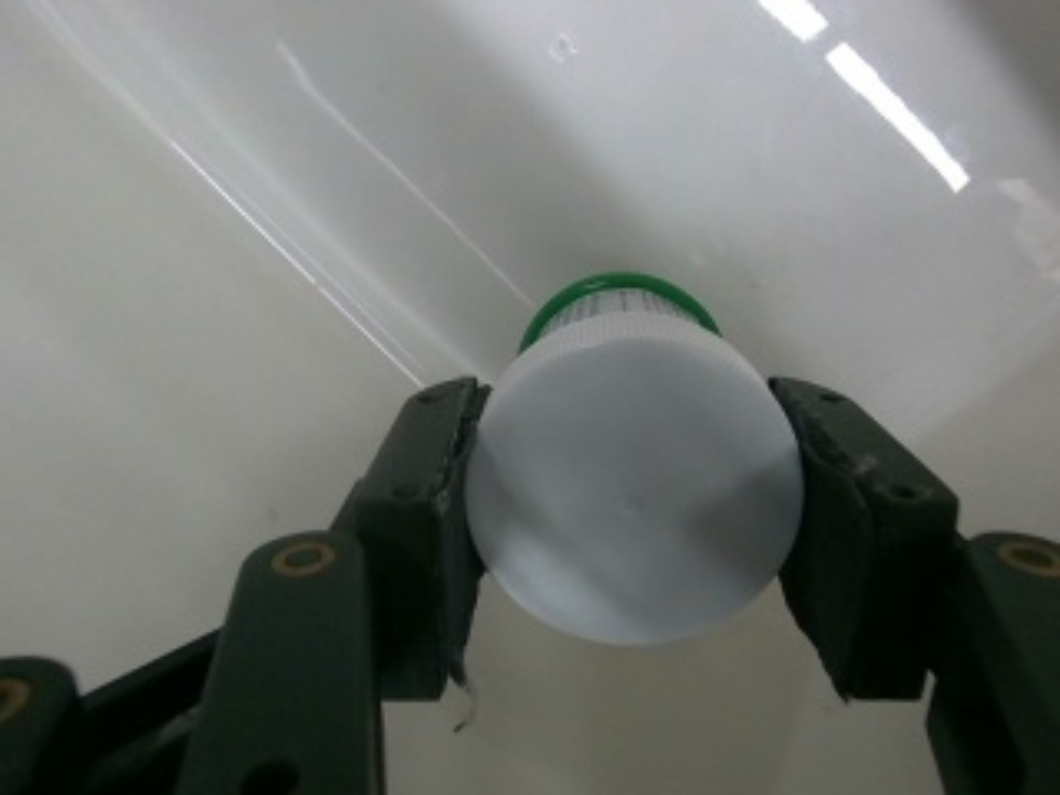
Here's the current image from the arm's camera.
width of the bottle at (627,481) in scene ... 41 mm
